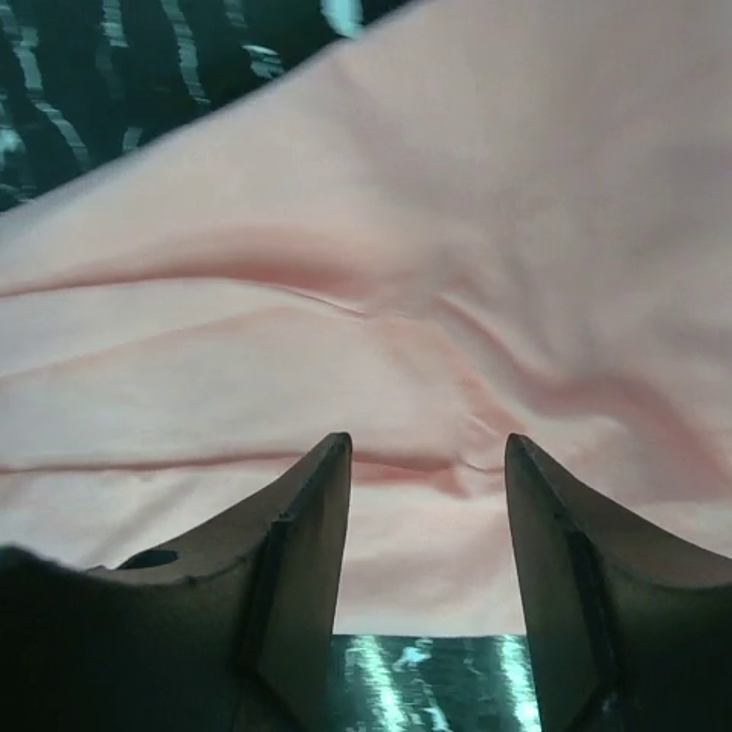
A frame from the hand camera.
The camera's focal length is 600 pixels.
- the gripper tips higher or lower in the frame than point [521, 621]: higher
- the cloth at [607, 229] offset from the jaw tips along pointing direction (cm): 9
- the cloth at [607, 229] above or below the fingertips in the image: above
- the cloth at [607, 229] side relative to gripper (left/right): right
